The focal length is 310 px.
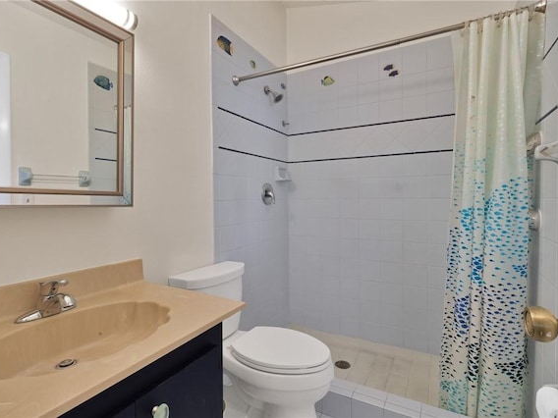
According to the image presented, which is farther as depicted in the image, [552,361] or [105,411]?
[552,361]

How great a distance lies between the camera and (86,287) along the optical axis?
1.07 m

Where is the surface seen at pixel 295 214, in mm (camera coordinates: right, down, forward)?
(135, 46, 2639)

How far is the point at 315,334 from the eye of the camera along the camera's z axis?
2548mm

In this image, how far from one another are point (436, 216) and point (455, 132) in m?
0.72

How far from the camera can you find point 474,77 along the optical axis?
1503 millimetres

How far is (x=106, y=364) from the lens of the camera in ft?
2.06

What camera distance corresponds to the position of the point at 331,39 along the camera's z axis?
248 cm

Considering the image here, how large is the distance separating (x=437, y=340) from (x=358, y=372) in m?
0.62

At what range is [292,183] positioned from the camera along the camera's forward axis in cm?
265

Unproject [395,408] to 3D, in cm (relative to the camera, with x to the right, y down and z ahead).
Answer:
(53, 91, 143)

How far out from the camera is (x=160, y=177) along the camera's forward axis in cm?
139

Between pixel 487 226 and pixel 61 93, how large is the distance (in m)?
1.78

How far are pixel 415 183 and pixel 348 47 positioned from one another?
3.87 feet

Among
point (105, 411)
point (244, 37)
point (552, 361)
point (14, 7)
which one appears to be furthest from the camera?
point (244, 37)

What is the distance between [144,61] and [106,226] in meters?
0.72

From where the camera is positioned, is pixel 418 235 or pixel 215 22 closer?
pixel 215 22

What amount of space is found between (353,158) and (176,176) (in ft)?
4.70

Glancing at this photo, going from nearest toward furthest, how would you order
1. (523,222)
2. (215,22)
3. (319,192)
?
(523,222), (215,22), (319,192)

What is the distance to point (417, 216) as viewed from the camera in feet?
7.28

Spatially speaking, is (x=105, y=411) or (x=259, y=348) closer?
(x=105, y=411)

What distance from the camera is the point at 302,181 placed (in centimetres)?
261

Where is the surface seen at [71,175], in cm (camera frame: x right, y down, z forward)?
(-71, -12, 104)
